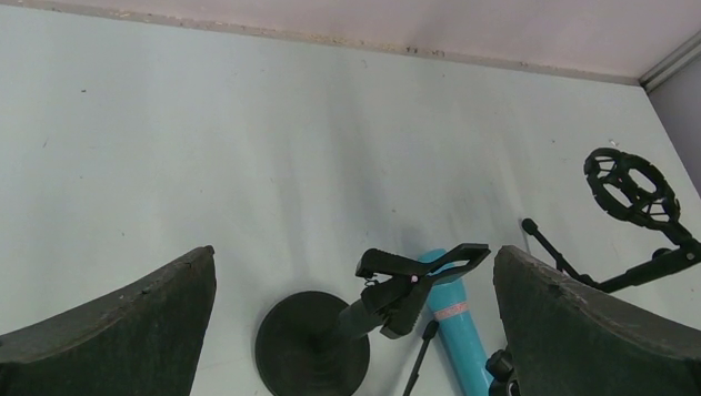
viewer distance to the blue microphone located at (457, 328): 48.7cm
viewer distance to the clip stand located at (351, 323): 34.9cm
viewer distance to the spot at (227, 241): 48.0cm
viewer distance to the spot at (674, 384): 6.4cm
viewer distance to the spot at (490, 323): 54.0cm
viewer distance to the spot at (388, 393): 46.5cm
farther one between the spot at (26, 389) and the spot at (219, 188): the spot at (219, 188)
